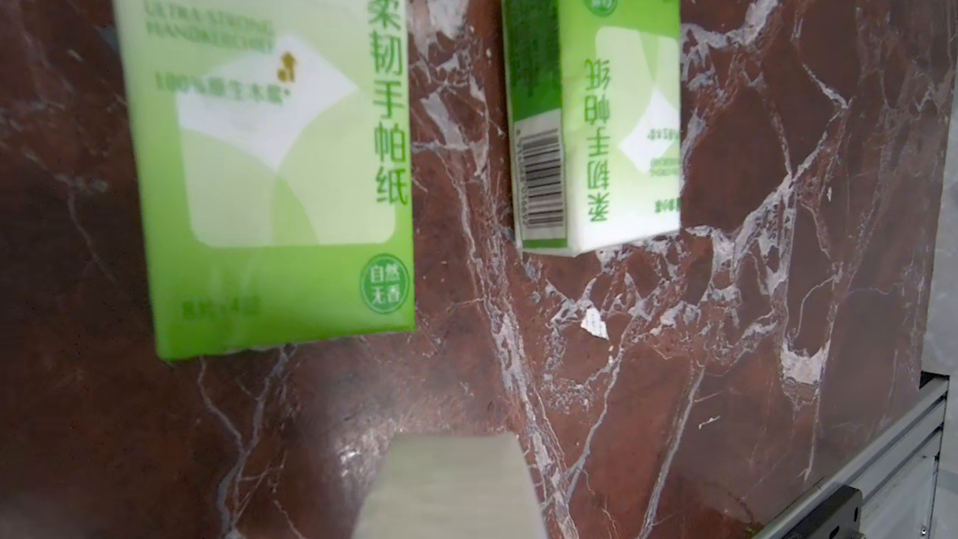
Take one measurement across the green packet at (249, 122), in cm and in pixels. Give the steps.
True span: about 5.1 cm
Opposite edges: (133, 137), (407, 103)
Apparent span = sqrt((407 - 133)^2 + (137 - 103)^2) = 276 px
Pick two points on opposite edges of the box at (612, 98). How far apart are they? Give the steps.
True span: about 5.3 cm
Opposite edges: (508, 100), (679, 98)
Apparent span = sqrt((679 - 508)^2 + (100 - 98)^2) = 171 px
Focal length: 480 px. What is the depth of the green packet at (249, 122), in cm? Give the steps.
Depth = focal length * true span / apparent span = 480 * 5.1 / 276 = 8.9 cm
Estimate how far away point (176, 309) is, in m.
0.086
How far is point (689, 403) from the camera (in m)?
0.228
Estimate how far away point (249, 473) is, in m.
0.124
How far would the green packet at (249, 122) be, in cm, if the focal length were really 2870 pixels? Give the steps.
Depth = focal length * true span / apparent span = 2870 * 5.1 / 276 = 53.0 cm
